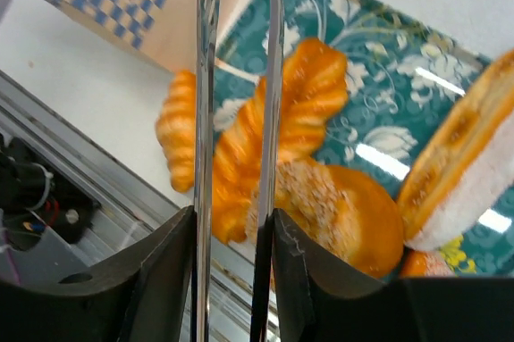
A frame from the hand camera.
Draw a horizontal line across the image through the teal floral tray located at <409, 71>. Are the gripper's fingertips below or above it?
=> In the image, the gripper's fingertips are below the teal floral tray located at <409, 71>.
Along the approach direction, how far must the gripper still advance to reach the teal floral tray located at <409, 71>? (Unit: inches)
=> 9.0 in or so.
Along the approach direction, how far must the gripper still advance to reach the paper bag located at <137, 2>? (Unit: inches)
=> 9.9 in or so.
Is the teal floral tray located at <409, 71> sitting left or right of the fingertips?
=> For the teal floral tray located at <409, 71>, it's right.
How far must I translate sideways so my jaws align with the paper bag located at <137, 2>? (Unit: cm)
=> Probably 9.9 cm to the left.
